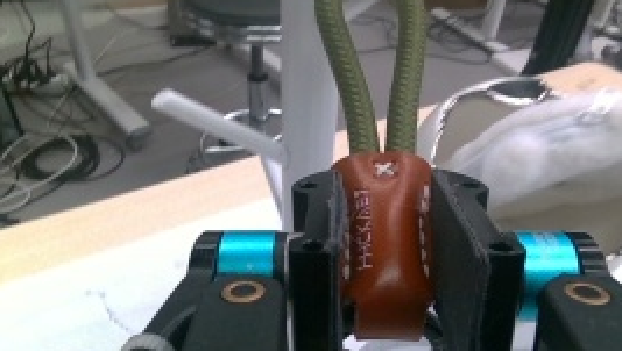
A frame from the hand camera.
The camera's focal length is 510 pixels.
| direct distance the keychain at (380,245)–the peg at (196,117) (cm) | 9 |
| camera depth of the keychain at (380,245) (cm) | 10 |
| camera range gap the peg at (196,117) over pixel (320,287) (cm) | 8 |
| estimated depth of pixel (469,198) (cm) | 10 |
